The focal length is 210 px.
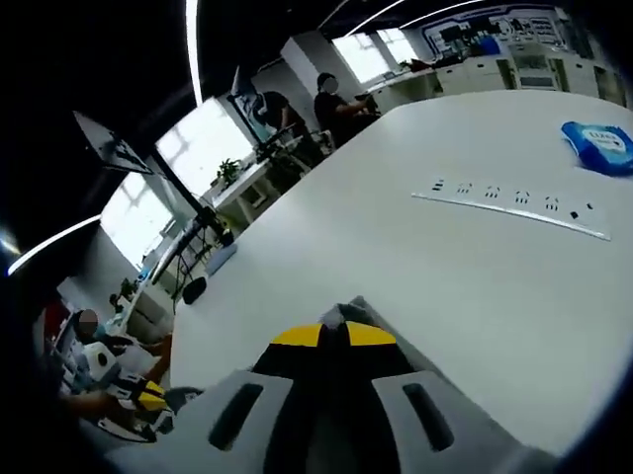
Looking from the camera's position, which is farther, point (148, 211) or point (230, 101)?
point (148, 211)

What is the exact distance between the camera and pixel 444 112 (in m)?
0.465

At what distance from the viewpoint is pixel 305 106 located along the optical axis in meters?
4.175

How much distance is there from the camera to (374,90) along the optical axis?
2506mm

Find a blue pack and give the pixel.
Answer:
(598,146)

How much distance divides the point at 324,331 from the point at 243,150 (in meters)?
4.694

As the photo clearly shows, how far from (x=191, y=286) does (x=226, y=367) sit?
0.351 m

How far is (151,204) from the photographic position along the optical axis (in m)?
3.249

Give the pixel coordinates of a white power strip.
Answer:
[514,202]

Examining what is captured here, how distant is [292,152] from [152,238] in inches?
144.20

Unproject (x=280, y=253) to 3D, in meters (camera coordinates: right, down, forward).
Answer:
(-0.087, 0.041, 0.378)

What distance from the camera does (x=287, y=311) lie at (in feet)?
0.830

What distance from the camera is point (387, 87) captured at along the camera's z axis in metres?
2.311

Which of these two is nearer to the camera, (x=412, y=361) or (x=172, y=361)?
(x=412, y=361)

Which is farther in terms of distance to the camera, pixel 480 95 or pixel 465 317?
pixel 480 95

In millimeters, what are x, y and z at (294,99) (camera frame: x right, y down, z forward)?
(-752, -2996, 4034)

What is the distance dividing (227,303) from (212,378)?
0.157 m

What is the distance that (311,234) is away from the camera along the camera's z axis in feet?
1.205

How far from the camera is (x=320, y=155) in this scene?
2262 mm
